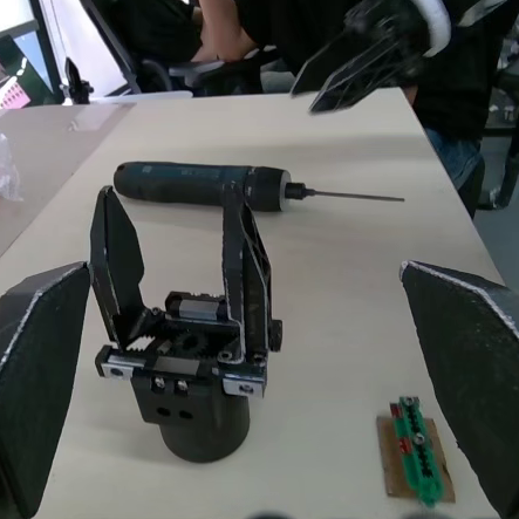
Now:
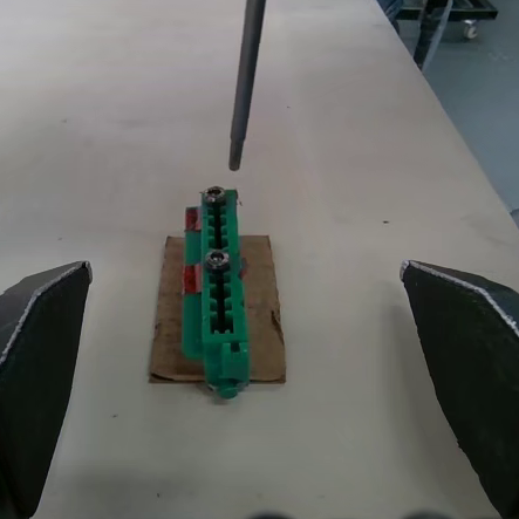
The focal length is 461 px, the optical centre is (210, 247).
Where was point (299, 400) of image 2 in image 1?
[463, 510]
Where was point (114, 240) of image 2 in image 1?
[351, 416]
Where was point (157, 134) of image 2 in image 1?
[356, 346]
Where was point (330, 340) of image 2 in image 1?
[474, 481]
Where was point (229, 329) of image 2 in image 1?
[430, 475]
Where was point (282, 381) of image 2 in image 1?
[453, 500]
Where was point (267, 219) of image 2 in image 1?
[430, 408]
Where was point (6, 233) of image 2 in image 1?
[294, 409]
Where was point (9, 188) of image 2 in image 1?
[285, 380]
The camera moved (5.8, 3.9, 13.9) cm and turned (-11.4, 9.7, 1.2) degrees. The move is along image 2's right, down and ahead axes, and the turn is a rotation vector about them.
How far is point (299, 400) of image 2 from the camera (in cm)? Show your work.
In image 1: (463, 510)
Lens distortion: too large to triangulate
Depth by eye ≈ 9.0 cm
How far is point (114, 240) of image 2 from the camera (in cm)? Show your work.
In image 1: (351, 416)
Lens distortion: small
Without the rotation = (351, 416) rotated by (11.4, -9.7, -1.2) degrees = (266, 312)
Parallax in x = 266 - 114 = 152 px
Pixels from centre = 266 - 210 = 56 px
Depth = (focal length · move right - pixels from centre · move ahead) / parallax = (461 · 5.8 - 56 · 13.9) / 152 = (2673.8 - 778.4) / 152 = 1895.4 / 152 = 12.5 cm
